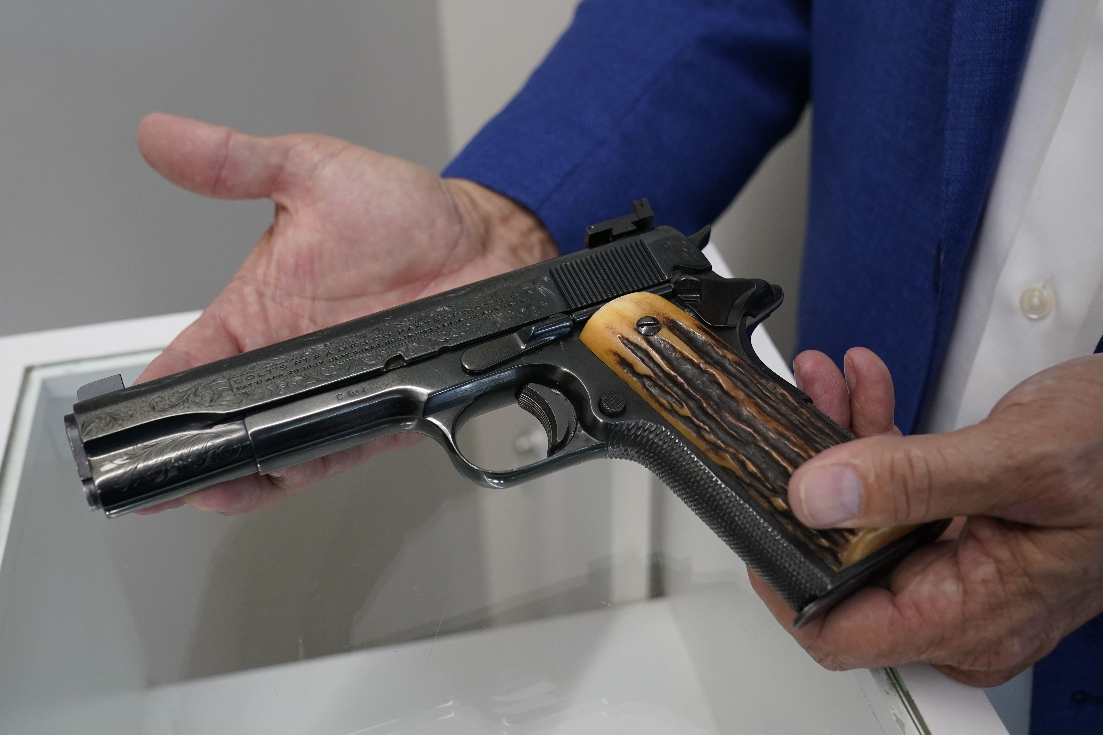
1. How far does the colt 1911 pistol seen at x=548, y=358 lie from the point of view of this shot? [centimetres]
around 31.3 cm
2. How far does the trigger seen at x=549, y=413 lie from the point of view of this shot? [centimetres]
around 31.4 cm
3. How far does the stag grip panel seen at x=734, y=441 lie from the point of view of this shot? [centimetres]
around 27.7 cm
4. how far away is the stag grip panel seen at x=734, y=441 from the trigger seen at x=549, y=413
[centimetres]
around 6.2 cm
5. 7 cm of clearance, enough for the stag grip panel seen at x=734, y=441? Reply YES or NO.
YES
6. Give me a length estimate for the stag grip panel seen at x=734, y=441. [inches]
around 3.8 in
